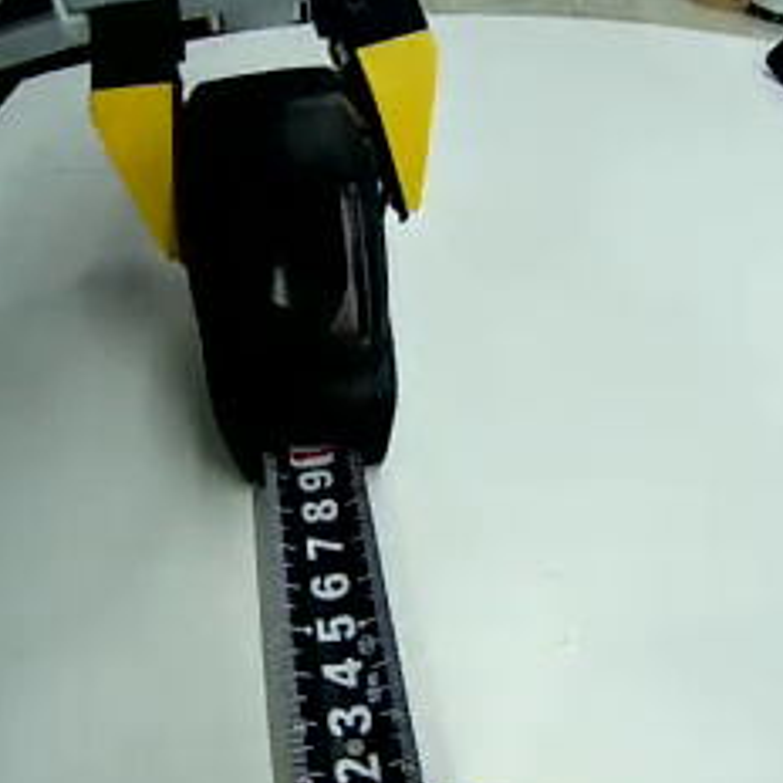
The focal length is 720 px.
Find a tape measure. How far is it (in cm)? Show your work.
Location: (345, 740)
Edge pixels: (275, 682), (398, 659)
Span in the image = √((398 - 275)² + (682 - 659)²) = 125 px
Physical span ≈ 2.4 cm
Distance = focal length · physical span / span in the image = 720 · 2.4 / 125 = 13.8 cm
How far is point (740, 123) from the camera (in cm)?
33.7
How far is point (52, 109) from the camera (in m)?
0.39
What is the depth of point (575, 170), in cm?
28.7
